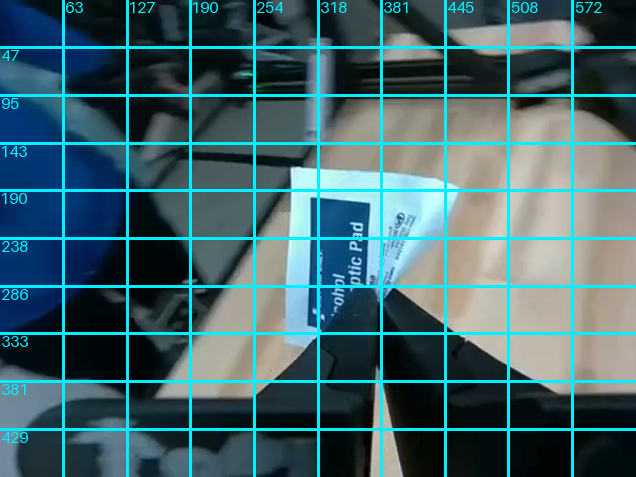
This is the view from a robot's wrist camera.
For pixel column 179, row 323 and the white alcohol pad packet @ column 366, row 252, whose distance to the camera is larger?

Pixel column 179, row 323.

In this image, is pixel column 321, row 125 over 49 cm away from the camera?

Yes.

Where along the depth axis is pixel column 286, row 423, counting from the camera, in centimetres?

3.6 cm.

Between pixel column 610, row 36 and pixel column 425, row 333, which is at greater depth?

Pixel column 610, row 36.

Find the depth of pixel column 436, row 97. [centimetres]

61.8 cm.

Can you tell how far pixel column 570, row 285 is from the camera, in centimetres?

37.3 cm.

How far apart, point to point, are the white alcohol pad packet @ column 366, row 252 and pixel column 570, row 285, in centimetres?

34.2 cm.

